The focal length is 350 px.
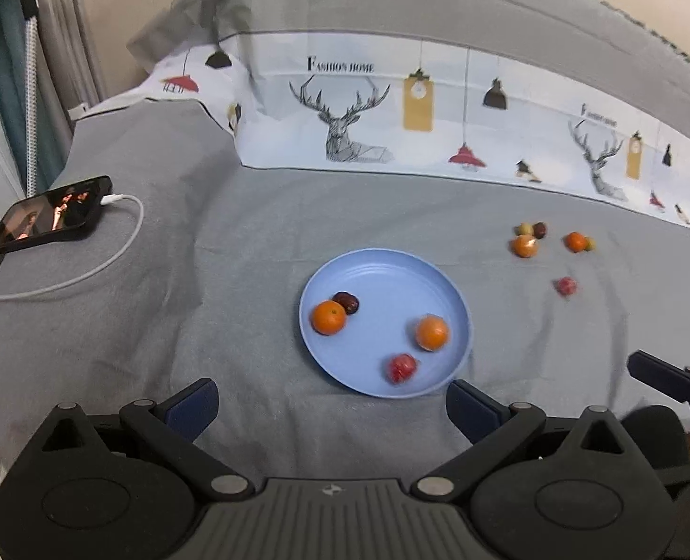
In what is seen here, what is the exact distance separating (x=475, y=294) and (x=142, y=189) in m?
0.42

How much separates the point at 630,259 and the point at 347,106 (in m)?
0.64

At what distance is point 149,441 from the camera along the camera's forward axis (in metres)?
0.07

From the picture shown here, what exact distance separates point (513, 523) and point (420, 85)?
720mm

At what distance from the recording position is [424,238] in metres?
0.51

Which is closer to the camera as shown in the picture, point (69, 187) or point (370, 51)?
point (69, 187)

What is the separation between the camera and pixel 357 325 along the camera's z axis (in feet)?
1.32

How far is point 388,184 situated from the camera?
58.1 cm

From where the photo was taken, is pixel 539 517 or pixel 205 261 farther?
pixel 205 261

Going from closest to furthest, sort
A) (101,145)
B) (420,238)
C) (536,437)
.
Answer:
1. (536,437)
2. (101,145)
3. (420,238)

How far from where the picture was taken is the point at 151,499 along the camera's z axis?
4.7cm

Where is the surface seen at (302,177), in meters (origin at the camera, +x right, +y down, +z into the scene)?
(-0.071, -0.173, 0.569)

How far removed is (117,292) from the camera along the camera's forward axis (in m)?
0.26

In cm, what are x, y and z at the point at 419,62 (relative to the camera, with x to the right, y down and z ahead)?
(14.9, -42.8, 58.4)

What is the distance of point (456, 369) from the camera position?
35.4 centimetres

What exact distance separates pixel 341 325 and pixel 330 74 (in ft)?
1.61

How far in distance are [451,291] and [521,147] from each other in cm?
45.6

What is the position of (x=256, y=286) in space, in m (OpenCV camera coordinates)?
(-0.110, 0.007, 0.429)

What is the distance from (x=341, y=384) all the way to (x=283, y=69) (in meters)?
0.57

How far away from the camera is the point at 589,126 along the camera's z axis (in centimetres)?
62.5

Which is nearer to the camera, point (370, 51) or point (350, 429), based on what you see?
point (350, 429)

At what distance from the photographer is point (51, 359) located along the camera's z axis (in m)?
0.19

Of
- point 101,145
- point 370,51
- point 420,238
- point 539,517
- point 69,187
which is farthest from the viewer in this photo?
point 370,51
